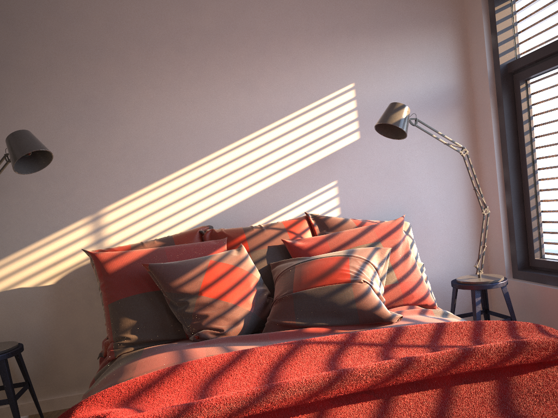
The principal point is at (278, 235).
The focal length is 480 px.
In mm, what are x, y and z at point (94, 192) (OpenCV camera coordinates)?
(-1144, -268, 2993)

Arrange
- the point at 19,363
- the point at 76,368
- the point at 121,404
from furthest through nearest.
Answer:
the point at 76,368
the point at 19,363
the point at 121,404

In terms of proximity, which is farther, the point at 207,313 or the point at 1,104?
the point at 1,104

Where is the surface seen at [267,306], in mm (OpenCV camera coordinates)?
(-56, 354, 2419)

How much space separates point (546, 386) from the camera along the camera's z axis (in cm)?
128

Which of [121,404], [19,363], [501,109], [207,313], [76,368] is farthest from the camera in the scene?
[501,109]

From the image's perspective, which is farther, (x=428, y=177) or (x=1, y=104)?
(x=428, y=177)

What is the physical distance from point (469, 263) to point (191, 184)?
6.71ft

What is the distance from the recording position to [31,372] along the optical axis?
296 centimetres

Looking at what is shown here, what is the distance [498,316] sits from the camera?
3118 millimetres

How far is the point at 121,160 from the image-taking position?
119 inches

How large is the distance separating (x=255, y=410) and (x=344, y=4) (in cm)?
291

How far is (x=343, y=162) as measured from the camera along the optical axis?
3.28 meters

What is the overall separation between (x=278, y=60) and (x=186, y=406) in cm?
255

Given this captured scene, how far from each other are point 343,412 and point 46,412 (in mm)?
2432

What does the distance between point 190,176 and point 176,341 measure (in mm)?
1173

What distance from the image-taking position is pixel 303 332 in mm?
2133

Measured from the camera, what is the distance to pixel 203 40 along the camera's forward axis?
3082 mm

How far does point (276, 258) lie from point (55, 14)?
1991 millimetres

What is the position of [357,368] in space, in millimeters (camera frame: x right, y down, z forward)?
(205, 346, 1255)

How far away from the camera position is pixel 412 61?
3.35m

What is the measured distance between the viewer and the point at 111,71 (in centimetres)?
299

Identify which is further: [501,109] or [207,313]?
[501,109]
